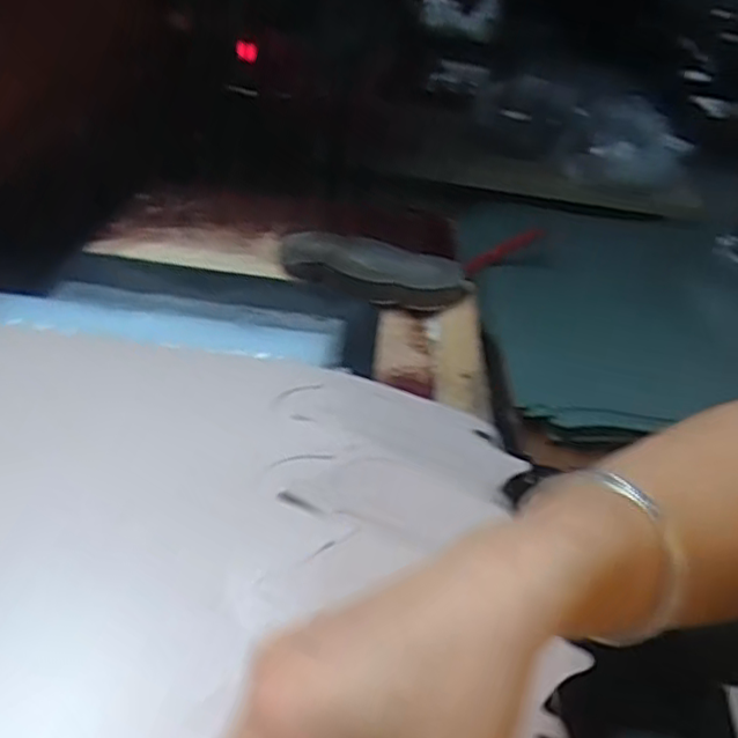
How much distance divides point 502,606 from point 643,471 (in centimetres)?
11.5

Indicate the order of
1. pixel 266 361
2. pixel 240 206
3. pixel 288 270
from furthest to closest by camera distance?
pixel 240 206
pixel 288 270
pixel 266 361

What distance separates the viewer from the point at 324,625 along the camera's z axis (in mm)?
209

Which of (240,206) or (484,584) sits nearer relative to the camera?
(484,584)

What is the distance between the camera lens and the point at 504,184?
204.6 centimetres

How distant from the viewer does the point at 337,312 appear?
697mm

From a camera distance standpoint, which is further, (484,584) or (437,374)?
(437,374)

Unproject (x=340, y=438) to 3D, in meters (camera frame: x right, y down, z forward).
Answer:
(-0.018, 0.044, 0.467)

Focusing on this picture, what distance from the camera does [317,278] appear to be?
0.745 m

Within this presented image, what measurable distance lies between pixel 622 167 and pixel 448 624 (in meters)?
1.965

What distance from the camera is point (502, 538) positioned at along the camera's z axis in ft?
0.760

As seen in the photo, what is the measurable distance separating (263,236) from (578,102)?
153.0cm

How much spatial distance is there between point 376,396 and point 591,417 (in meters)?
0.629

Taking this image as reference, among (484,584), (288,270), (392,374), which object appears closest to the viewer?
(484,584)

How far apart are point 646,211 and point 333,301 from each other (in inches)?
66.05

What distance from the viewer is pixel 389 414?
511 mm

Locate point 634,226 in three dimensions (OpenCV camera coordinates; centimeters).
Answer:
(70.5, -37.9, 195.1)

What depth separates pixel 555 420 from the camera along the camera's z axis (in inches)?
42.36

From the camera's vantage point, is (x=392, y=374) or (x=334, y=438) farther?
(x=392, y=374)

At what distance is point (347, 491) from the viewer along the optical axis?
0.426 metres

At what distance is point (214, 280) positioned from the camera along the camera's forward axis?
0.750 m

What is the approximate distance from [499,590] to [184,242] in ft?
2.192

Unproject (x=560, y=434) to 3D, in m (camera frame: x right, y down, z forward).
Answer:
(0.283, 0.097, 1.087)
